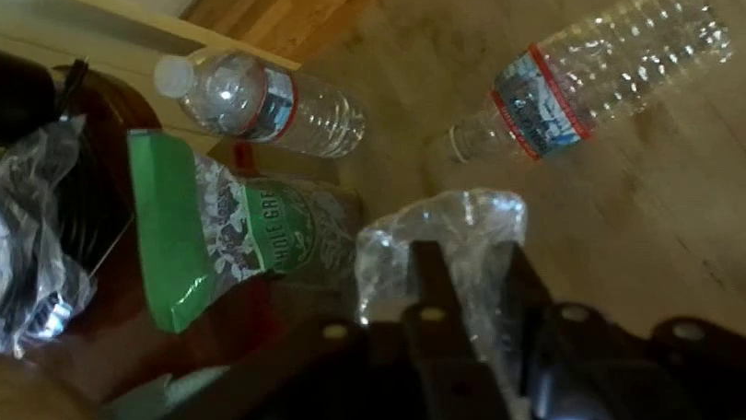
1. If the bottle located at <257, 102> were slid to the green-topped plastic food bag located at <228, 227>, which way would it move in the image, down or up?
Down.
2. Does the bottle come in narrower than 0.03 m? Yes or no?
No.
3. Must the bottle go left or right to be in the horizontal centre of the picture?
Right.
